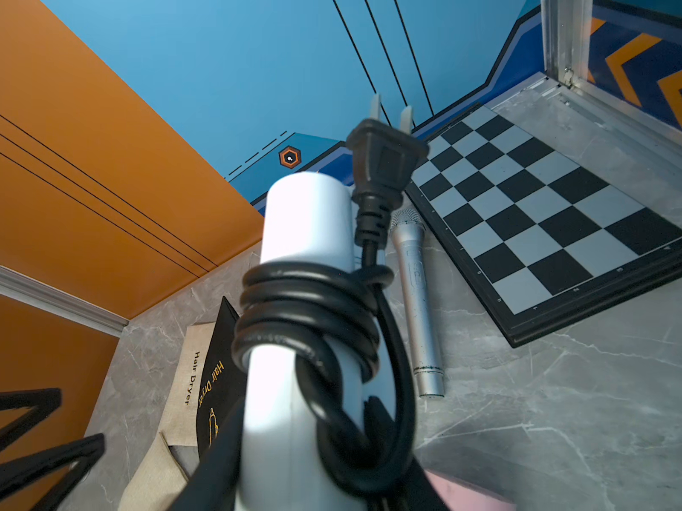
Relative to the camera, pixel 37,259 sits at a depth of 0.614 m.
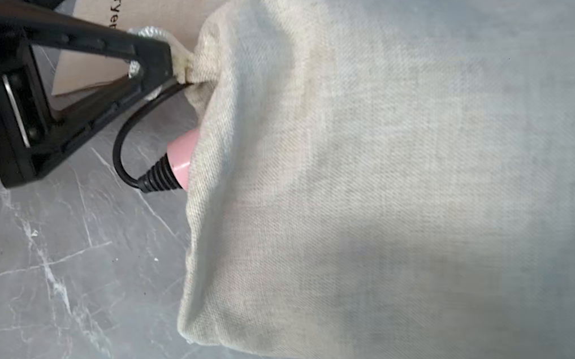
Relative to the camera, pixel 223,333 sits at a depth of 0.184 m.
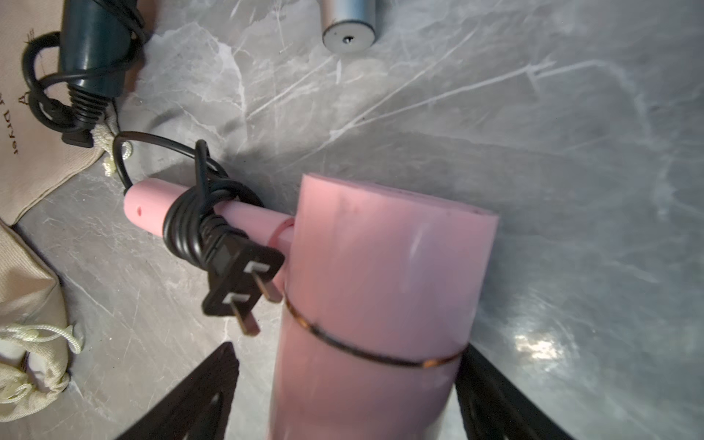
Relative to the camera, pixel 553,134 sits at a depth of 0.101 m.
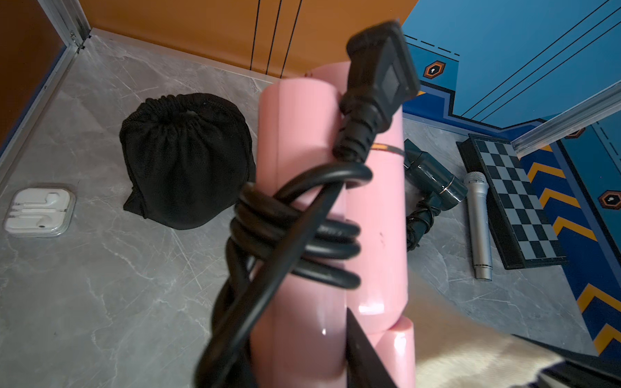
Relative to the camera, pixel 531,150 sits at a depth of 0.761 m.
